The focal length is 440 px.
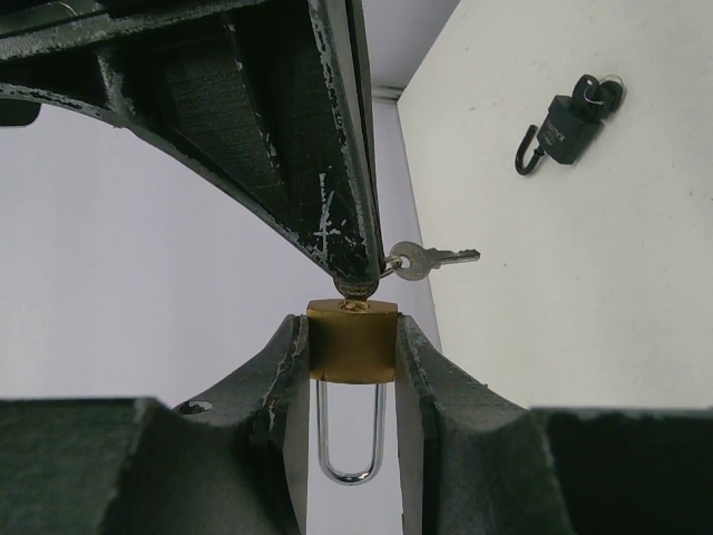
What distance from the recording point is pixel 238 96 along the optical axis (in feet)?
0.380

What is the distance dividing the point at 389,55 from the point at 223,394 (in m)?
0.826

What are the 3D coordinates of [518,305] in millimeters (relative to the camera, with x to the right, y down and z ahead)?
(200, 42, 539)

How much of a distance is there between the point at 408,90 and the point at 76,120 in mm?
554

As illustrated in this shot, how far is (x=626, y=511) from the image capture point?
1.14 inches

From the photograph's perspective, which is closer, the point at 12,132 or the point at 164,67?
the point at 164,67

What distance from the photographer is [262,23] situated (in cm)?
10.7

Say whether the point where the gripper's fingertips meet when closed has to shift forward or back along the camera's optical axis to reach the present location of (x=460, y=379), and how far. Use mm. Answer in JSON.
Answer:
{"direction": "back", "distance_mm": 60}

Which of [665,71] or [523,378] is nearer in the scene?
[665,71]

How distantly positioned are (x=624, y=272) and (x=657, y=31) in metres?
0.206

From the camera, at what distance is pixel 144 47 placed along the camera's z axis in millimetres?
112

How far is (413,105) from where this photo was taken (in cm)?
77.5

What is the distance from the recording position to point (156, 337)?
619 mm

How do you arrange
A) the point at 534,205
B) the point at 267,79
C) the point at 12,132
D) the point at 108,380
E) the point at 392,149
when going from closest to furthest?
the point at 267,79, the point at 534,205, the point at 108,380, the point at 12,132, the point at 392,149

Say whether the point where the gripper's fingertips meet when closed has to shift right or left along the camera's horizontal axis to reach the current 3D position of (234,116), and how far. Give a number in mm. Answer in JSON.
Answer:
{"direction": "left", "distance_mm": 33}

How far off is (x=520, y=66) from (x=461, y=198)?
0.192 m

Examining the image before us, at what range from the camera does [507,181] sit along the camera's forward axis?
1.801ft

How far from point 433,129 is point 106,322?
575mm

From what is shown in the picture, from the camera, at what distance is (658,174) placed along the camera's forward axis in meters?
0.367

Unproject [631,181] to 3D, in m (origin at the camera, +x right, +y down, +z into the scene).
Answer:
(0.249, -0.082, 0.392)

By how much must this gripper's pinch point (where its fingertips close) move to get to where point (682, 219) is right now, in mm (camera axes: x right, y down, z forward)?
(265, -61, 202)

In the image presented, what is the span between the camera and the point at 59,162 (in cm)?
65.0

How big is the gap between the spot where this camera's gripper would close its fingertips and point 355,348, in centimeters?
1.2

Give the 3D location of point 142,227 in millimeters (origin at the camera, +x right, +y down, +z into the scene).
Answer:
(-325, -67, 657)

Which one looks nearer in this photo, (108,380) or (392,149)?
(108,380)

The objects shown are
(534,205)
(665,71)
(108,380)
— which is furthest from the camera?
(108,380)

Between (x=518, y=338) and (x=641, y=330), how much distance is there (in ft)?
0.541
